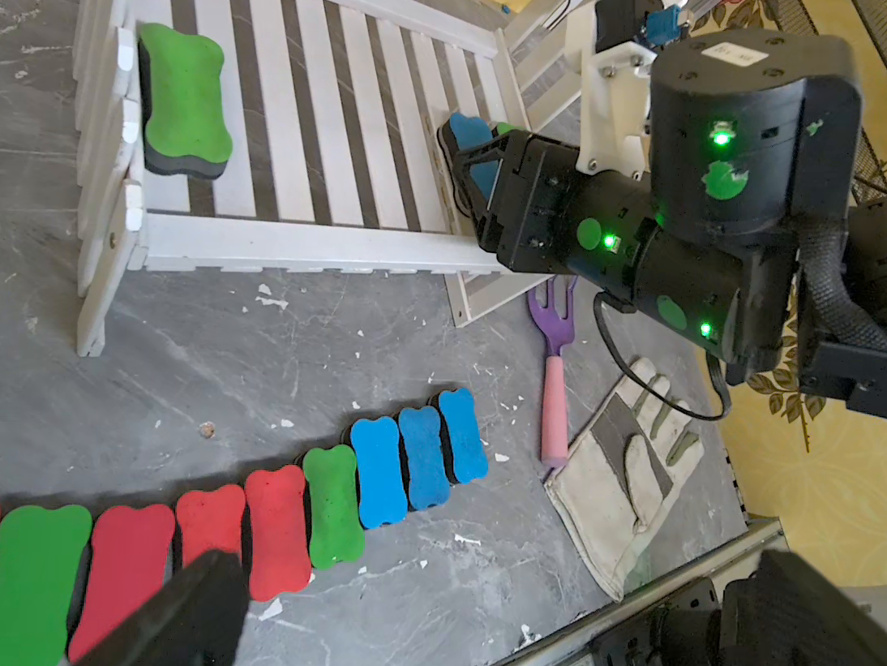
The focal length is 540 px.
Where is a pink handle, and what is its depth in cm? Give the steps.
Pixel: (554, 398)
Edge pixels: (554, 355), (554, 467)
Apparent span = 467 − 355 = 112 px
True span ≈ 10.5 cm
Distance from the camera = focal length × true span / apparent span = 540 × 10.5 / 112 = 50.6 cm
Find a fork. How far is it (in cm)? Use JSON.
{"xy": [554, 320], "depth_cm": 60.2}
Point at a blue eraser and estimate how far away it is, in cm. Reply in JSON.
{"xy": [375, 436], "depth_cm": 40.8}
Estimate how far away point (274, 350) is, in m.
0.401
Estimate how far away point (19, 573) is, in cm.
26.9
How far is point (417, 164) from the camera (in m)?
0.379
